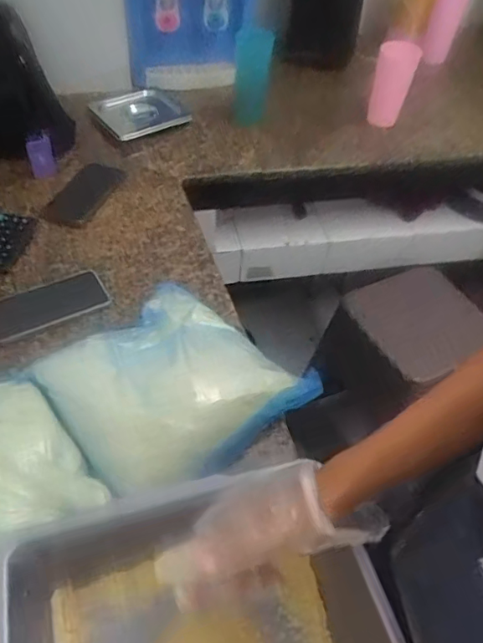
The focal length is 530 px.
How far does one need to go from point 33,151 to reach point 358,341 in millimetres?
721

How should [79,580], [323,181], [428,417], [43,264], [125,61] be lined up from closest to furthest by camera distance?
[428,417] → [79,580] → [43,264] → [323,181] → [125,61]

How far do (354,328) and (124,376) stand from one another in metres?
0.641

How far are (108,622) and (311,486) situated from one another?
0.265m

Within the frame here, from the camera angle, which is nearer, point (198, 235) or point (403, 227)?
point (198, 235)

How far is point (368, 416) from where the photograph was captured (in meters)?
1.050

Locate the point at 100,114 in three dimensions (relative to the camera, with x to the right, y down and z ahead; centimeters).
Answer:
(-28.6, -41.8, 107.7)

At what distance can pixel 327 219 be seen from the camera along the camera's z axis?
3.788ft

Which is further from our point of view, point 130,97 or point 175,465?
point 130,97

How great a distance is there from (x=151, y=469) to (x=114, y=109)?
824 mm

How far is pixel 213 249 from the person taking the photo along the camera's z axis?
1.137m

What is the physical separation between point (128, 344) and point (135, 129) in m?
0.582

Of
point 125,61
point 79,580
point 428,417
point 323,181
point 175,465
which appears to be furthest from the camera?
point 125,61

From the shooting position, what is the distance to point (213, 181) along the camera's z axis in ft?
3.262

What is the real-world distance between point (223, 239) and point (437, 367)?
50.2 cm

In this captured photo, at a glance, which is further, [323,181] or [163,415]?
[323,181]

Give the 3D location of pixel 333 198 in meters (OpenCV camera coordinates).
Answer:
(0.188, -0.252, 1.113)

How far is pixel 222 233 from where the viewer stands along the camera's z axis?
111.3 centimetres

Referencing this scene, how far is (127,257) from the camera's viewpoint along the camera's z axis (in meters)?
0.847

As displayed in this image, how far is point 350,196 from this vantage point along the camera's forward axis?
1.117m

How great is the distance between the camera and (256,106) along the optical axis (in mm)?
1207

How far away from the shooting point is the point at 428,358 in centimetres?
107.9

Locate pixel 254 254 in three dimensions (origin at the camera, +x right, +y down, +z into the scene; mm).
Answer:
(27, -147, 1181)
